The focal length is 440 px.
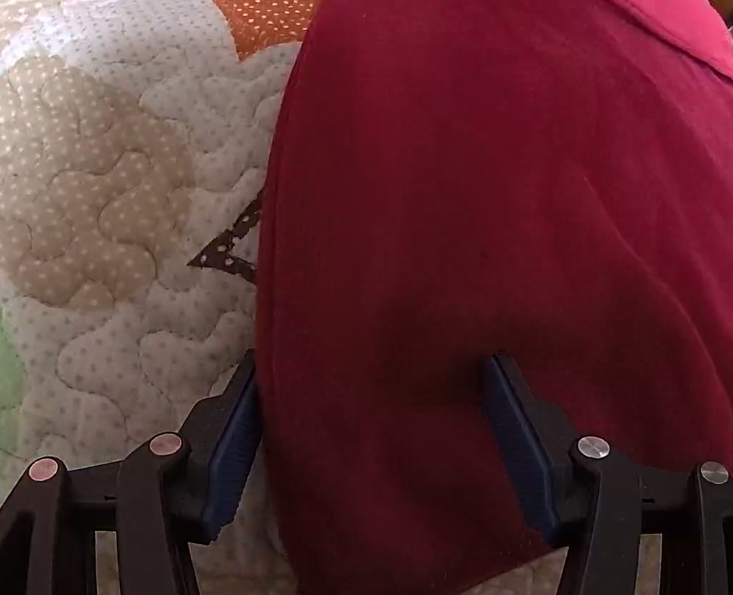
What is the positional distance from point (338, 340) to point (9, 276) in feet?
0.332

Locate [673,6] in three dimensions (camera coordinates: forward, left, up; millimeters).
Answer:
(251, -273, 251)

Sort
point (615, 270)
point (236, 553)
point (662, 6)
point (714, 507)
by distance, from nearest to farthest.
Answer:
point (714, 507) → point (236, 553) → point (615, 270) → point (662, 6)

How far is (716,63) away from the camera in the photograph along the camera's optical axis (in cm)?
23.6

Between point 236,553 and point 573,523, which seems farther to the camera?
point 236,553

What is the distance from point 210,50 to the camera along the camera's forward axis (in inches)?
5.56

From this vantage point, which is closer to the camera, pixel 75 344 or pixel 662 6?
pixel 75 344

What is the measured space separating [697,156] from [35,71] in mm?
325

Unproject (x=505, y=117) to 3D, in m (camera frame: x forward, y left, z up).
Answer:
(0.153, -0.054, 0.069)

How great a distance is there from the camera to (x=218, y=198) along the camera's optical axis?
0.419 feet

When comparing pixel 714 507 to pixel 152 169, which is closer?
pixel 714 507

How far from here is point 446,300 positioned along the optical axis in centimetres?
12.4

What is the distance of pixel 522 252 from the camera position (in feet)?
0.447

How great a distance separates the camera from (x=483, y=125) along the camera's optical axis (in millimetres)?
149

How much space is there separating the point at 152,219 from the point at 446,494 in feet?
0.383

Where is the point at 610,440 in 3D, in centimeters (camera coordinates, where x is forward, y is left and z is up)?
(12.7, -8.2, -5.0)

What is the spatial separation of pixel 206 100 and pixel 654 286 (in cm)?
17.7

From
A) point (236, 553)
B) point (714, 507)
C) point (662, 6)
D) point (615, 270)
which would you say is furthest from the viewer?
point (662, 6)

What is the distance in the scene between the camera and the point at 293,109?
0.422ft

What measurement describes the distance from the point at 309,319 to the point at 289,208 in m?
0.032

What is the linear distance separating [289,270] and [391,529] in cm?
7.3

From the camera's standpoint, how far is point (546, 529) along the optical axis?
0.066 m

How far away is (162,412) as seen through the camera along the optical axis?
0.108 meters
